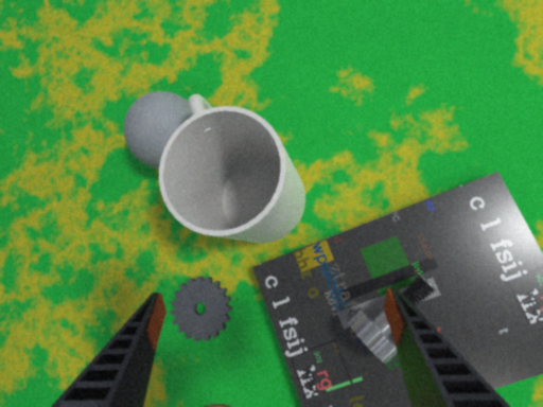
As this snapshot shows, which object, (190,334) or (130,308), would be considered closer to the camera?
(190,334)

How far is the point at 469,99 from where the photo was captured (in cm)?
29.6

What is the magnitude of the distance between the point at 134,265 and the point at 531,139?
1.179ft

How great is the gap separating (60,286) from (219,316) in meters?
0.167

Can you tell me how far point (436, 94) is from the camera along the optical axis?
301 mm

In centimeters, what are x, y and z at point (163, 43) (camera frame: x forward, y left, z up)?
(36.2, 11.1, 16.4)

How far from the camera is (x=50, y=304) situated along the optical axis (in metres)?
0.343

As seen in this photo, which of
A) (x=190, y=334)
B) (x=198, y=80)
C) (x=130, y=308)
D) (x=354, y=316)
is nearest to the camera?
(x=354, y=316)

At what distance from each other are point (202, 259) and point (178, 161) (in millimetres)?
118

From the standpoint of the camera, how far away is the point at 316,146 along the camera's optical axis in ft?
1.033

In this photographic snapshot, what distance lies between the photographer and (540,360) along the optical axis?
0.803 ft

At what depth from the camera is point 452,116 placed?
0.972ft

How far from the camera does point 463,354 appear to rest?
254mm

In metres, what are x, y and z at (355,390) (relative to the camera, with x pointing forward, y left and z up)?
(0.265, -0.063, -0.141)

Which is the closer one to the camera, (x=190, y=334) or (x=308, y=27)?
(x=190, y=334)

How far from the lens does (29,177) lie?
0.370 metres

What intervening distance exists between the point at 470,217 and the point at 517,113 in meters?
0.099

